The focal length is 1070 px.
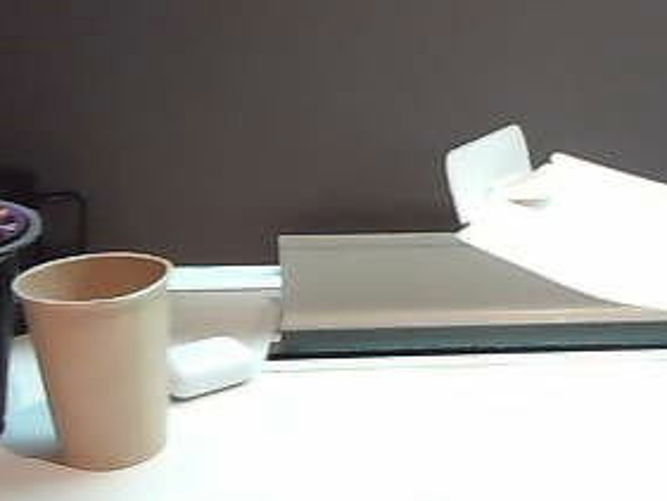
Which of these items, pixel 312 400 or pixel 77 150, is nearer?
pixel 312 400

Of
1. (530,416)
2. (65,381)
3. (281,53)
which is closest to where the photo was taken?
(65,381)

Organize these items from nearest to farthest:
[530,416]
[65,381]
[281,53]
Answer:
[65,381] < [530,416] < [281,53]

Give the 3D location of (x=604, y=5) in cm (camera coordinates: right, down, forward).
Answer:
(18.5, -16.9, 72.5)

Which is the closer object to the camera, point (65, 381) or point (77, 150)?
point (65, 381)

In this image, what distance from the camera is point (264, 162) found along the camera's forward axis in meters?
0.780

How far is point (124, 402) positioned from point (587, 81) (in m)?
0.388

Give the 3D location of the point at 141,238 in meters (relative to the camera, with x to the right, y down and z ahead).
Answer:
(-0.135, -0.008, 0.805)

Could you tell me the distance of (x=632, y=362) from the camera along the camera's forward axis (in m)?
0.656

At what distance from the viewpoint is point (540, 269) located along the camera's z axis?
0.992 feet

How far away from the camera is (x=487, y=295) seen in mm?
758

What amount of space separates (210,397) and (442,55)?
283mm

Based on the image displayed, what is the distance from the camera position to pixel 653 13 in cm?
72.4

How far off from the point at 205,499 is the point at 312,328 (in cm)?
22.6

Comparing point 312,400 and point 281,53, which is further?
point 281,53

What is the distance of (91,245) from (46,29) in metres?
0.152

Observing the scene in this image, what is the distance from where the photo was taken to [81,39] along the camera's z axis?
763 millimetres

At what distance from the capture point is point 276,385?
0.656 meters

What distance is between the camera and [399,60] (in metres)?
0.750

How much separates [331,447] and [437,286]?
0.216 metres

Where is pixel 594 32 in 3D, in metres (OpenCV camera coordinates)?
(0.180, -0.152, 0.732)

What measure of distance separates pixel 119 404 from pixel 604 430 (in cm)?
25.0

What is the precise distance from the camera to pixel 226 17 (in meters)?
0.751
